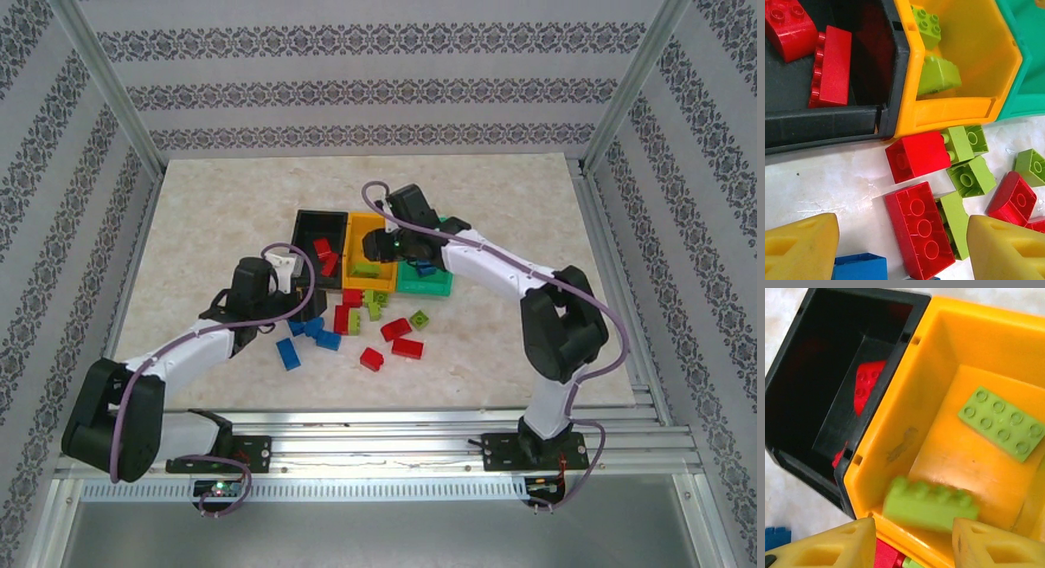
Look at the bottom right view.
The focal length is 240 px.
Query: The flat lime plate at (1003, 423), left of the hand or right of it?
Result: Confirmed: right.
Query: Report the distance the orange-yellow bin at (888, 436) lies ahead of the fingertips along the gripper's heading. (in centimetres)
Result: 8.4 centimetres along the approach axis.
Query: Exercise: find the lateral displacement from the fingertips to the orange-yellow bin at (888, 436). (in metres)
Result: 0.017 metres left.
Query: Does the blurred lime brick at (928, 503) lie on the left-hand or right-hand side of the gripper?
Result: Going by the photo, right.
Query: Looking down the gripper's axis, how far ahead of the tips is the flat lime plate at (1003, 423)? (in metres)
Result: It's 0.104 metres.
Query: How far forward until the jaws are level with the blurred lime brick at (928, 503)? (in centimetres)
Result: 6.8 centimetres more.
